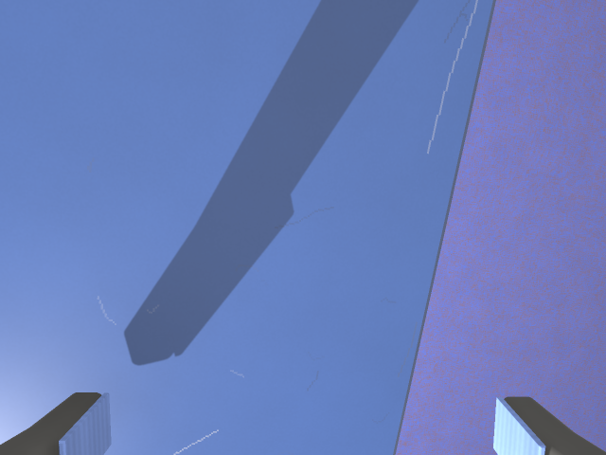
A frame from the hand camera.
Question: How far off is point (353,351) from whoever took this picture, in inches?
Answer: 5.4 in

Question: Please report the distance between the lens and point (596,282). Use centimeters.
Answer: 110.8 cm

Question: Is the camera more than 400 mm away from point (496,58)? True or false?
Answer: true

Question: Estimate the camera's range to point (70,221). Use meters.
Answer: 0.117 m

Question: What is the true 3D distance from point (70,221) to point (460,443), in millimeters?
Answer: 1296 mm

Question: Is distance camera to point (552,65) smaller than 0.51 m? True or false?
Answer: false

